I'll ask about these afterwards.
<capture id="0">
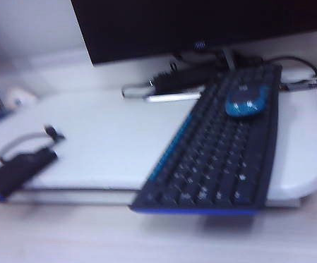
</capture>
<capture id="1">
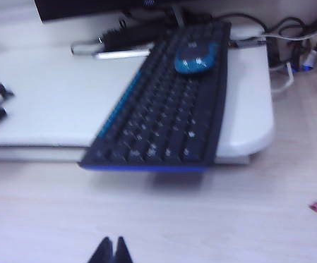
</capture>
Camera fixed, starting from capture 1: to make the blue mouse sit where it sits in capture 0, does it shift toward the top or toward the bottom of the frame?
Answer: toward the bottom
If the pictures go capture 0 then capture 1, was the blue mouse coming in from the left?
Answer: no
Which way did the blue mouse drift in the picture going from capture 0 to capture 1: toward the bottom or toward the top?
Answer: toward the top
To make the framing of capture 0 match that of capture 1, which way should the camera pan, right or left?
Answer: right
